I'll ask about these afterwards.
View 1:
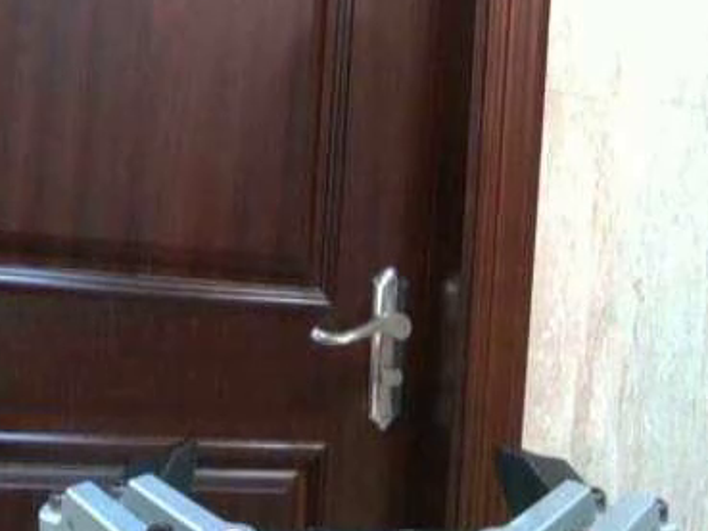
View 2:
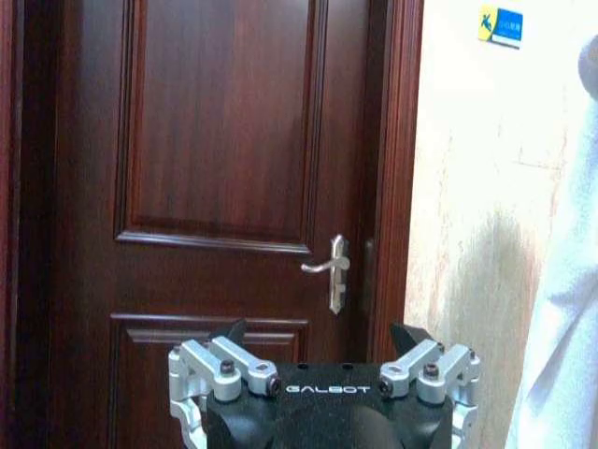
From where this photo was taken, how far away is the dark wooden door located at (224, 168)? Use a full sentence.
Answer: The range from the camera to the dark wooden door located at (224, 168) is 702 millimetres.
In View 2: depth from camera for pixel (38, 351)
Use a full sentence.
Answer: Pixel (38, 351) appears at a camera distance of 606 millimetres.
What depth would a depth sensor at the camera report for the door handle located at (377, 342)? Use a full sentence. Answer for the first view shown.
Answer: The door handle located at (377, 342) sits 745 millimetres from the camera.
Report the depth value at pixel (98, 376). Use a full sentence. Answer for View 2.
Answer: Pixel (98, 376) appears at a camera distance of 662 millimetres.
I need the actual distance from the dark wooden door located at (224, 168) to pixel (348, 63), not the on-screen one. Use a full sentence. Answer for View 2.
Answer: The real-world distance between the dark wooden door located at (224, 168) and pixel (348, 63) is approximately 362 millimetres.
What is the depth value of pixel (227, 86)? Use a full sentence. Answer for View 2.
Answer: Pixel (227, 86) lies at roughly 697 millimetres from the camera.
